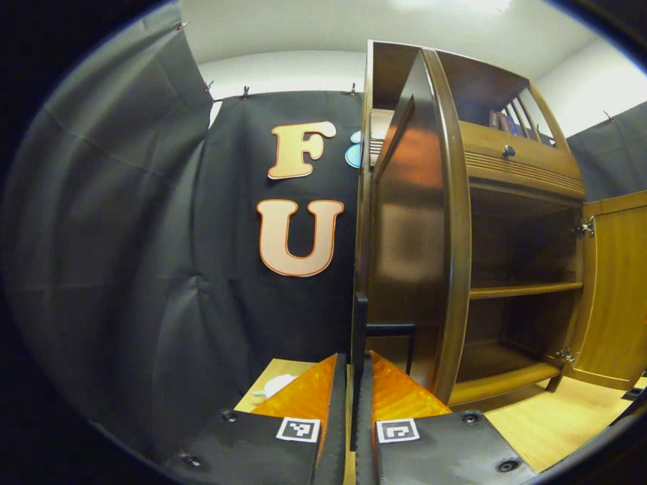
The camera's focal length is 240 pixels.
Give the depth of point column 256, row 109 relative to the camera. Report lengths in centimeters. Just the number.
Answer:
94.4
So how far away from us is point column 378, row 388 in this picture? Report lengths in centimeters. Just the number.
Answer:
8.5
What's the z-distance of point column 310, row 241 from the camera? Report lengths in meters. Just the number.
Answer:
0.844
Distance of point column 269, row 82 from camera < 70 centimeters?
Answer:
No
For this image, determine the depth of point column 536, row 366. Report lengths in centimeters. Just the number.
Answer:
35.6
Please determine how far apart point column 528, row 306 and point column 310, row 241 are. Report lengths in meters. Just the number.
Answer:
0.786
